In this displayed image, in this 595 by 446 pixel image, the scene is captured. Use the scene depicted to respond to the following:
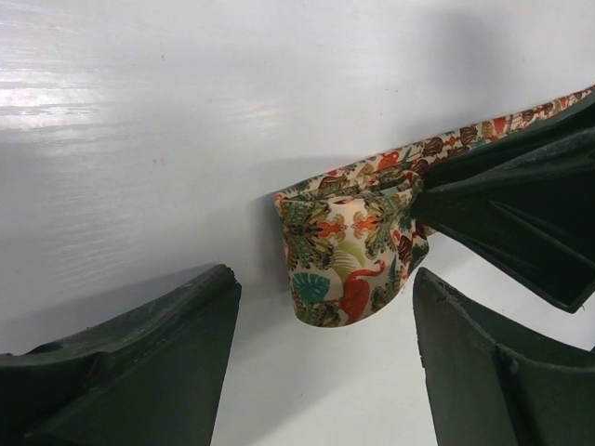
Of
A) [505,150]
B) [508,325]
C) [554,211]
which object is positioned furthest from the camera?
[505,150]

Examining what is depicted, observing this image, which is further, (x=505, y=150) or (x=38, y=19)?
(x=505, y=150)

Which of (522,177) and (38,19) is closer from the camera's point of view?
(38,19)

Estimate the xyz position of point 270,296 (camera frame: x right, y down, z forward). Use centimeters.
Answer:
(-1.1, 3.0, 16.8)

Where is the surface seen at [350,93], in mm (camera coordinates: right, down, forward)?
(24, -59, 182)

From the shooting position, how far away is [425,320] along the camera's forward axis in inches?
4.80

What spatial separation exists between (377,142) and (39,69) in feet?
0.44

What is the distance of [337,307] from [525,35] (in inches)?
9.93

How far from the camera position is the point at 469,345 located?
79mm

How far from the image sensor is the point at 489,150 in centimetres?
18.3

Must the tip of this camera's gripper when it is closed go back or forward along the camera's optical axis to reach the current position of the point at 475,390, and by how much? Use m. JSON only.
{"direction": "back", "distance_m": 0.074}

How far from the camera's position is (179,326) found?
0.10m

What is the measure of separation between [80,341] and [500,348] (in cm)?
8.1

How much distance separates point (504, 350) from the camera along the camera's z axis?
0.07 meters

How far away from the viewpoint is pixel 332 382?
0.638ft

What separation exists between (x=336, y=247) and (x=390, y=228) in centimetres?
2.7

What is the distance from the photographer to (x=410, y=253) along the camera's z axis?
16.7 cm

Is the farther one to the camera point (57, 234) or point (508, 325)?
point (57, 234)

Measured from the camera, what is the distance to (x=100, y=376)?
68 millimetres

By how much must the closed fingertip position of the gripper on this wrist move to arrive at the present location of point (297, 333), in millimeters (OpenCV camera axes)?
(-9, 31, 30)

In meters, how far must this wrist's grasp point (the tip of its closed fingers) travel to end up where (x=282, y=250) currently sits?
0.03

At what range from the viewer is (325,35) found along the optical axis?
0.17 meters

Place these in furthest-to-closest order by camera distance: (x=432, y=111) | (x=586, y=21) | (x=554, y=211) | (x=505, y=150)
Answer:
(x=586, y=21) > (x=432, y=111) > (x=505, y=150) > (x=554, y=211)

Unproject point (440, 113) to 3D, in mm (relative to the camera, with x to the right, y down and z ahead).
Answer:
(81, -62, 222)

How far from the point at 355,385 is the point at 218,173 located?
0.424ft

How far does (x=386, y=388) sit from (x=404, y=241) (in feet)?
0.34

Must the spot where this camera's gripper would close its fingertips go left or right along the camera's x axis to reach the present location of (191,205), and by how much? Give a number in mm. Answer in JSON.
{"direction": "left", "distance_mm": 47}
